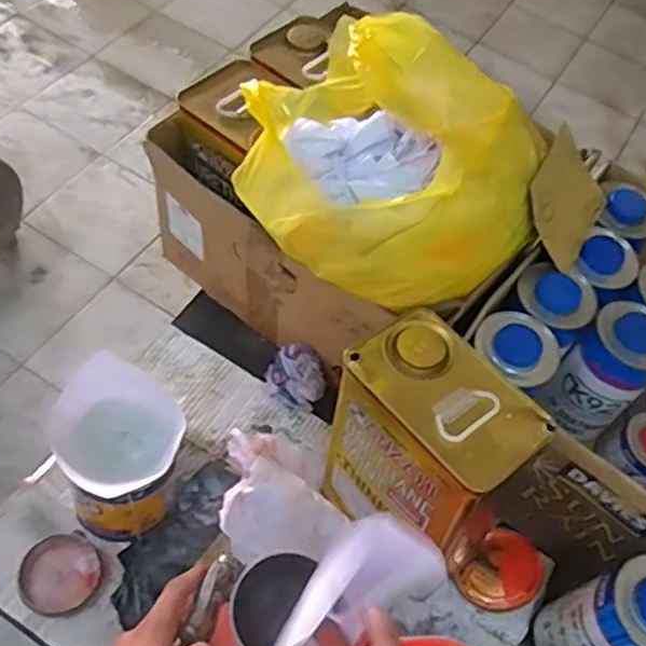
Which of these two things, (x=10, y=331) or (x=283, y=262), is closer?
(x=283, y=262)

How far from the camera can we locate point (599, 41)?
2.483 m

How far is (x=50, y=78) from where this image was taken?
203.5 centimetres

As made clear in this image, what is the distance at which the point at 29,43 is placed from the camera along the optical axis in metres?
2.100

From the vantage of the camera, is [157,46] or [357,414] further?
[157,46]

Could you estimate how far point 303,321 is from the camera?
800 millimetres

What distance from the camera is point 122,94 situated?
207.7 cm

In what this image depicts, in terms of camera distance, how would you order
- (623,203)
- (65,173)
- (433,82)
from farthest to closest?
(65,173) → (623,203) → (433,82)

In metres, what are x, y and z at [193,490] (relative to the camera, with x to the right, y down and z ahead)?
(-0.140, 0.181, 0.763)

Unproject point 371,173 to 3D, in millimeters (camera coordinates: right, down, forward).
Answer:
(42, -128, 605)

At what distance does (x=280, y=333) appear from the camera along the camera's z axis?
2.776 ft

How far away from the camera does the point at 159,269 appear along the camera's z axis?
176.6 cm

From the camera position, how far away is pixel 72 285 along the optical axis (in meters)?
1.682

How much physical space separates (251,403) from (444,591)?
295 mm

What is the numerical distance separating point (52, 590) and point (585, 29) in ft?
8.284

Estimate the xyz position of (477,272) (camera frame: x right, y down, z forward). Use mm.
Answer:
(147, -48, 675)

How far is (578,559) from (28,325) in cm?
130.2

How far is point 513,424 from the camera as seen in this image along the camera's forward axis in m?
0.574

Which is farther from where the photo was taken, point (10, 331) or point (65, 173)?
point (65, 173)

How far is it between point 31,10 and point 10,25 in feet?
0.322

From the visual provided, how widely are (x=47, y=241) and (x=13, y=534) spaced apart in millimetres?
1204

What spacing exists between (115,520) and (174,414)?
0.369 feet

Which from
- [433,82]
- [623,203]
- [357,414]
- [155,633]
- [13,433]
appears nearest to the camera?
[155,633]
